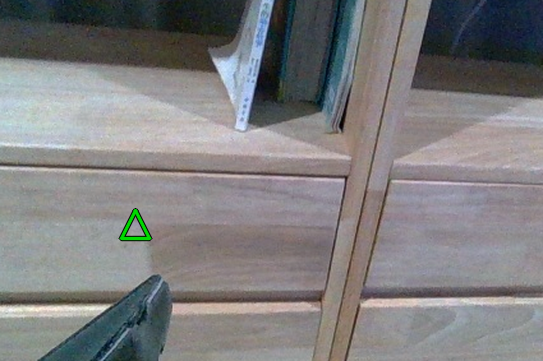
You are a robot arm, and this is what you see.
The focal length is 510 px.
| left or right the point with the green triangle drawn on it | Left |
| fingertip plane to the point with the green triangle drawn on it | 278 mm |
